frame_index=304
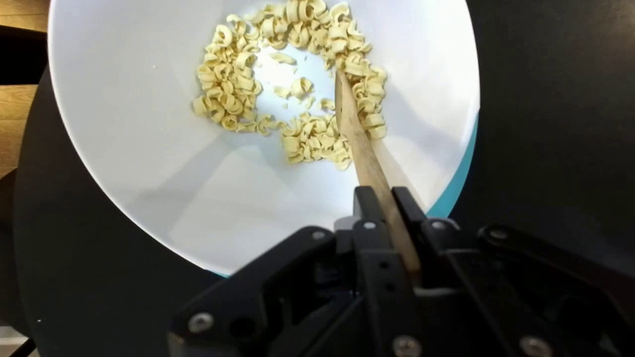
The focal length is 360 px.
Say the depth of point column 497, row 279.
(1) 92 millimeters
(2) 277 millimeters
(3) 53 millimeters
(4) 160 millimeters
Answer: 1
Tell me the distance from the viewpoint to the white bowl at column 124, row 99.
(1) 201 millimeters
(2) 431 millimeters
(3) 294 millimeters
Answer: 3
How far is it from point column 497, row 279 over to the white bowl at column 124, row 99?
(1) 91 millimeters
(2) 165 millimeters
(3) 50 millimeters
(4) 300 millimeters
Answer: 4
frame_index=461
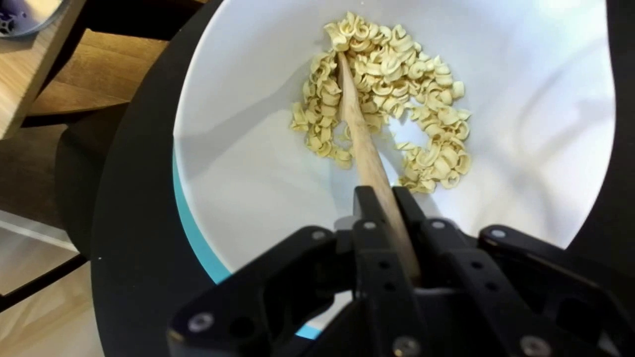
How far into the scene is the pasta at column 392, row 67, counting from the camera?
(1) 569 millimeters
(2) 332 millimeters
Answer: 2
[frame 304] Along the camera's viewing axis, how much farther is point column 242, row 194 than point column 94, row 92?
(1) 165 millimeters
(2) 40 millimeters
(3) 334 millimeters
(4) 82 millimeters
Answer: 4
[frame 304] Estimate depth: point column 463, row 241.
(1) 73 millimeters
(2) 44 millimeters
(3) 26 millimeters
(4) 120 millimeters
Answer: 4
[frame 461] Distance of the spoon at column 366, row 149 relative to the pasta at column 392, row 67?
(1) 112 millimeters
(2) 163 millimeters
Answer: 2
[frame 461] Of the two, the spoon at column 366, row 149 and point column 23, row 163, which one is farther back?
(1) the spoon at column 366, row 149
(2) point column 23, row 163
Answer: 2
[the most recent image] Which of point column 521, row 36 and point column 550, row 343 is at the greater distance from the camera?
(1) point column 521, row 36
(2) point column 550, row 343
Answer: 1
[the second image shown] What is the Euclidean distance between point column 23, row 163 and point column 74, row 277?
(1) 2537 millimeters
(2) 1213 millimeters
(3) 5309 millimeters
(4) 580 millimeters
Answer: 4
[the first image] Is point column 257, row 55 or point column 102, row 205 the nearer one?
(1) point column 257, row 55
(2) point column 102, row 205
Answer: 1
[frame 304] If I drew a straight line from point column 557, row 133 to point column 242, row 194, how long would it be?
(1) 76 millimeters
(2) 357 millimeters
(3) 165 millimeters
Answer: 2
